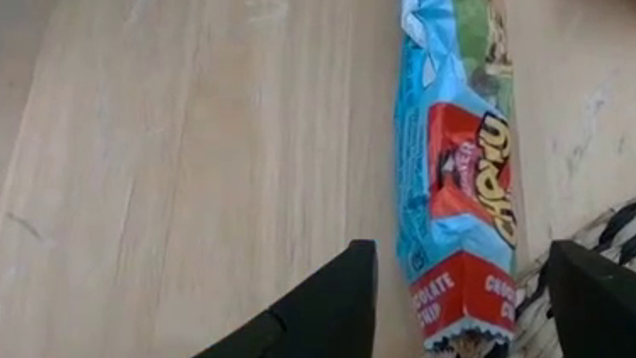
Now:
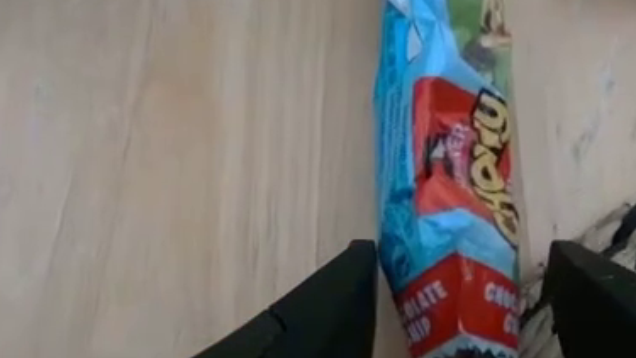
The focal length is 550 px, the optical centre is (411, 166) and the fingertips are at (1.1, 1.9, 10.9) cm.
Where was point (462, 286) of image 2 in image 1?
[466, 277]
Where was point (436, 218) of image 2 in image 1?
[446, 221]
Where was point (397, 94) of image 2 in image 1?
[414, 115]
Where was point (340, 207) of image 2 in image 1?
[364, 209]
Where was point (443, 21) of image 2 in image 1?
[454, 52]
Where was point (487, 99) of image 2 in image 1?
[491, 120]
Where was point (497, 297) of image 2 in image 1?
[496, 288]
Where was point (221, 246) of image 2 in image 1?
[263, 242]
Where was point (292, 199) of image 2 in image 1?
[323, 201]
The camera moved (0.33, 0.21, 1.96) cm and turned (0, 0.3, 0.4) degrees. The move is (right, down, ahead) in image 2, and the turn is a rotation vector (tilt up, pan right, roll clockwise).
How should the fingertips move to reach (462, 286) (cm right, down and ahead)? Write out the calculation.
In image 1: (466, 277)
Lens distortion: small
With the camera's turn undone = (466, 277) rotated by (0, -0.3, -0.4) degrees = (464, 277)
Disparity in y = 277 - 286 = -9 px, too small to triangulate
Depth: about 9.5 cm
Right of the camera = (x - centre x) * depth / focal length = (462 - 411) * 9.5 / 550 = 0.9 cm
Down from the camera = (y - centre y) * depth / focal length = (286 - 166) * 9.5 / 550 = 2.1 cm
From the fingertips = (right, down, depth) - fingertips = (0.9, 2.1, 9.5) - (1.1, 1.9, 10.9) = (-0.2, 0.2, -1.4) cm
If I closed now, would that point be between the fingertips? yes
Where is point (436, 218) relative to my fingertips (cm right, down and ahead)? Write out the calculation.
In image 1: (446, 221)
Lens distortion: small
With the camera's turn undone = (446, 221) rotated by (0, -0.3, -0.4) degrees = (443, 221)
Disparity in x = 443 - 436 = 7 px, too small to triangulate
Depth: about 9.8 cm
Right of the camera = (x - centre x) * depth / focal length = (436 - 411) * 9.8 / 550 = 0.4 cm
Down from the camera = (y - centre y) * depth / focal length = (218 - 166) * 9.8 / 550 = 0.9 cm
From the fingertips = (right, down, depth) - fingertips = (0.4, 0.9, 9.8) - (1.1, 1.9, 10.9) = (-0.7, -1.0, -1.1) cm
If I closed now, would that point be between the fingertips? maybe
